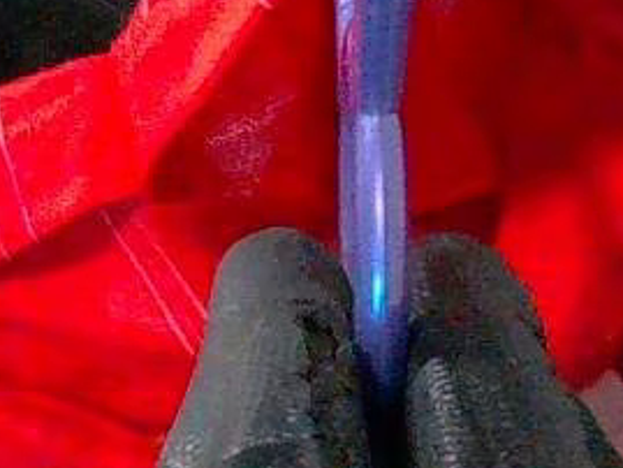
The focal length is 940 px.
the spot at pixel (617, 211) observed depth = 21cm
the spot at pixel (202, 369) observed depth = 7cm
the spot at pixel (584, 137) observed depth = 21cm
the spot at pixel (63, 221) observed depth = 19cm
